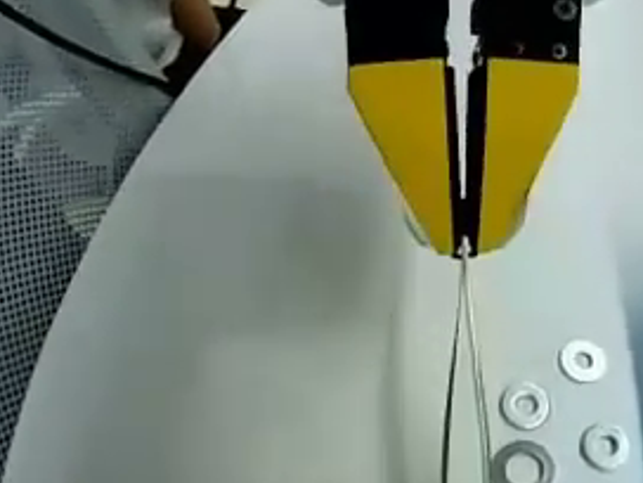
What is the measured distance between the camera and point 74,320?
0.618 ft

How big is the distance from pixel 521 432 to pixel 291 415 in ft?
0.234

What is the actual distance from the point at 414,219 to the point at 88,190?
20.1 centimetres

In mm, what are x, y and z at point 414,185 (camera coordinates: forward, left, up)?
(107, -20, 12)

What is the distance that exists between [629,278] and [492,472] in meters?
0.094

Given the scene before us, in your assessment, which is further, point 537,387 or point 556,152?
point 556,152

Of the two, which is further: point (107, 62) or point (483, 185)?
point (107, 62)

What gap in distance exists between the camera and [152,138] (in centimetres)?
26.0

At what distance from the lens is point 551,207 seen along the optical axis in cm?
19.1

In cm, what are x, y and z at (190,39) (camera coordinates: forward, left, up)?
(80.2, 24.5, 34.3)

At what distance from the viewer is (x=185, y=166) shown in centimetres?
23.9

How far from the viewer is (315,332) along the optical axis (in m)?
0.169

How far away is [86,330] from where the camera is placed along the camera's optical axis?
0.606ft

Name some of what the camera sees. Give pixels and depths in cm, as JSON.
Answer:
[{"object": "washers", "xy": [525, 472], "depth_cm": 12.5}]

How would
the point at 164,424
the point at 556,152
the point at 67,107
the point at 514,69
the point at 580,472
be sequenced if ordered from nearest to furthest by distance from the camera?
the point at 514,69 < the point at 580,472 < the point at 164,424 < the point at 556,152 < the point at 67,107

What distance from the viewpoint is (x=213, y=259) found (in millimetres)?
197

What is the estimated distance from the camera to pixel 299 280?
0.603ft

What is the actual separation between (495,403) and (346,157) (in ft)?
0.424
